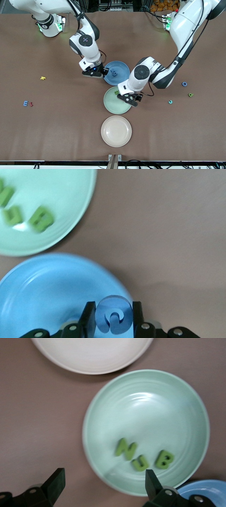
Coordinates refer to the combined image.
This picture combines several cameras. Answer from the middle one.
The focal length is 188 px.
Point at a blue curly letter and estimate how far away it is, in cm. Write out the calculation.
Position in the image: (114, 315)
Edges: (114, 295), (114, 334)
Size in pixels = 334 - 295 = 39 px
Physical size ≈ 3.1 cm
Distance from the camera = focal length × physical size / size in pixels = 188 × 3.1 / 39 = 14.9 cm
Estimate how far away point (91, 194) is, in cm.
22.6
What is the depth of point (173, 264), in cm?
22.9
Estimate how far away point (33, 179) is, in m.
0.26
